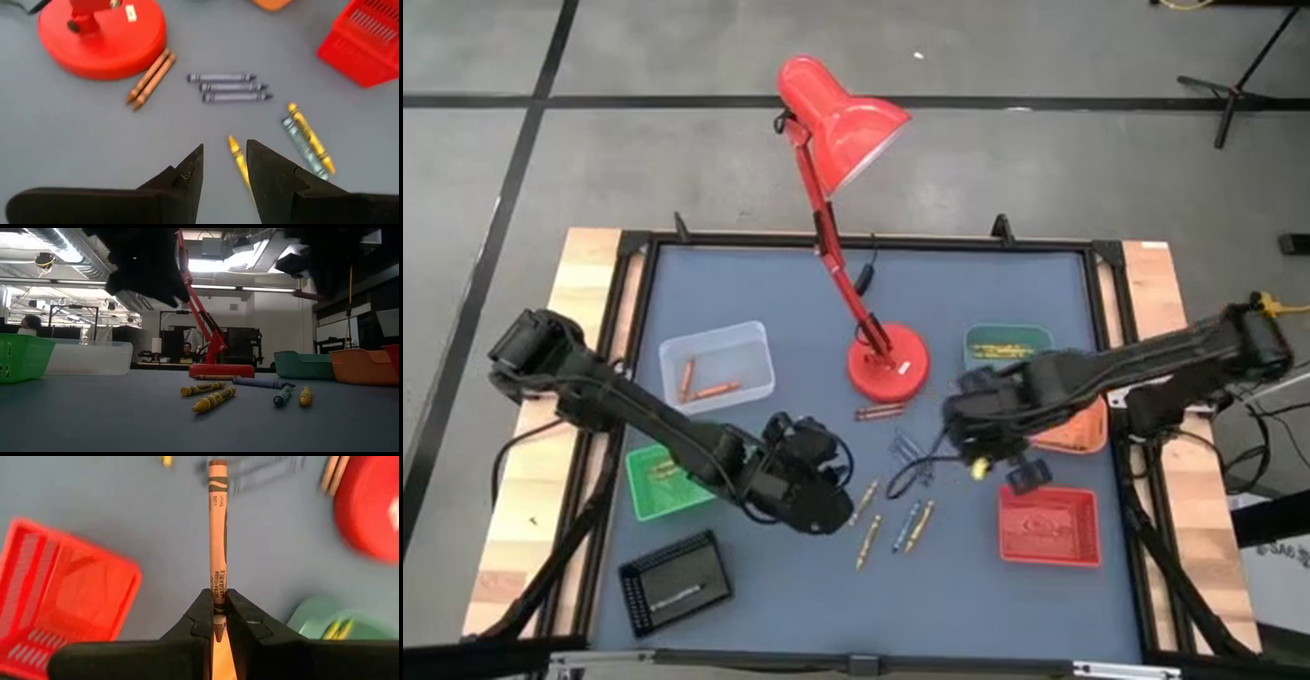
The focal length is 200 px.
### Estimate depth: the yellow crayon at [235, 154].
(A) 36 centimetres
(B) 22 centimetres
B

### If you measured straight from the spot at [107, 46] to the yellow crayon at [235, 154] with a ruler, what would you get?
(A) 77 centimetres
(B) 19 centimetres
(C) 38 centimetres
B

### How far back from the lens is the spot at [220, 40]?
(A) 56 centimetres
(B) 15 centimetres
(C) 29 centimetres
(D) 8 centimetres
C

### The spot at [107, 46] is how far from the camera?
(A) 38 centimetres
(B) 103 centimetres
(C) 62 centimetres
(D) 23 centimetres
D

### how far is it the spot at [220, 40] to the spot at [340, 133]
(A) 12 centimetres
(B) 20 centimetres
B

